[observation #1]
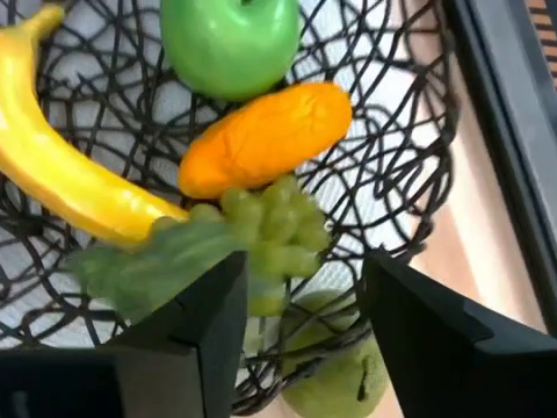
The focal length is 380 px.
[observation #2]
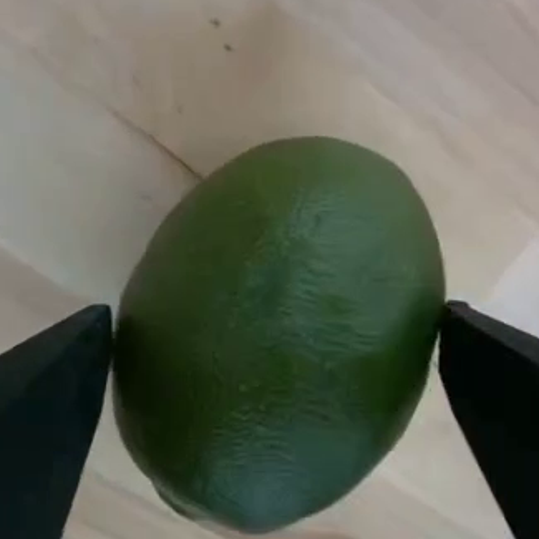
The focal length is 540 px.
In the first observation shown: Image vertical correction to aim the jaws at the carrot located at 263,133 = up
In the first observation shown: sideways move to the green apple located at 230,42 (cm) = left 4
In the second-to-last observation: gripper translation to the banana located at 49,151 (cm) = left 13, up 1, forward 10
